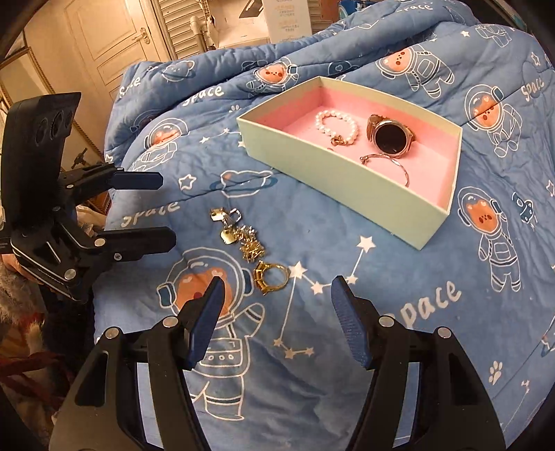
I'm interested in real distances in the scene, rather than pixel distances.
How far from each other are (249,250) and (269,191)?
60 millimetres

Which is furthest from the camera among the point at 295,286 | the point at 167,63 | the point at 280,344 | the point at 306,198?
the point at 167,63

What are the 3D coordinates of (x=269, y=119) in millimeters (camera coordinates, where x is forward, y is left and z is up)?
(221, 9, 117)

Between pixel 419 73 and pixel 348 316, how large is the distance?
0.304 metres

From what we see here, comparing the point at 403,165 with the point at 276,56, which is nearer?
the point at 403,165

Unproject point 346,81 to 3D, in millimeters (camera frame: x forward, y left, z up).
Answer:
(261, -106, 218)

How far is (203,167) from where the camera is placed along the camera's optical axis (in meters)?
0.221

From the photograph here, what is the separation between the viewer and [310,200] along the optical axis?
0.591ft

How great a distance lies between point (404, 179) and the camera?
0.180 meters

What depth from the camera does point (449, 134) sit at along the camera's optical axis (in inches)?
6.50

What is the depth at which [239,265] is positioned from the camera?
0.153 meters

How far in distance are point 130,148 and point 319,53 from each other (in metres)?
0.336

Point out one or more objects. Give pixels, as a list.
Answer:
- pearl bracelet (335,127)
- thin bangle (389,165)
- gold ring (271,278)

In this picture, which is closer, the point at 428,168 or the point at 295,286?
the point at 295,286

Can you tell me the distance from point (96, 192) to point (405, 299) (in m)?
0.264

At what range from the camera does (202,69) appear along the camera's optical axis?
26.3 cm

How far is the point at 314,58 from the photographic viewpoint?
0.249 meters

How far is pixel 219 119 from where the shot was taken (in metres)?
0.272
